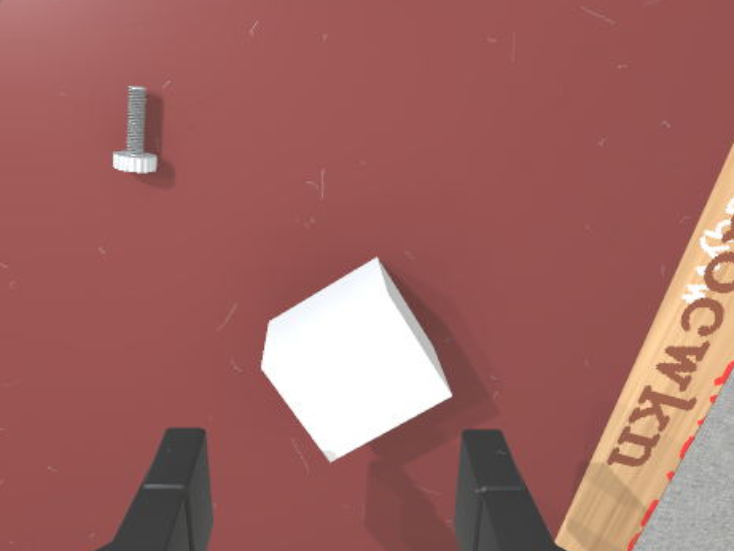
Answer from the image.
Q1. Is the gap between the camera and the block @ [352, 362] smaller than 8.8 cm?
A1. no

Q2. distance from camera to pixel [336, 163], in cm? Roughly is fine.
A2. ~21 cm

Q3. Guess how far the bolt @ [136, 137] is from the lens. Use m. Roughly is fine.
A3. ~0.19 m

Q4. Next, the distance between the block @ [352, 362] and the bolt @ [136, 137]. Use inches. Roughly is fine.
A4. ~3 in

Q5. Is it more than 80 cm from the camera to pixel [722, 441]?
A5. yes

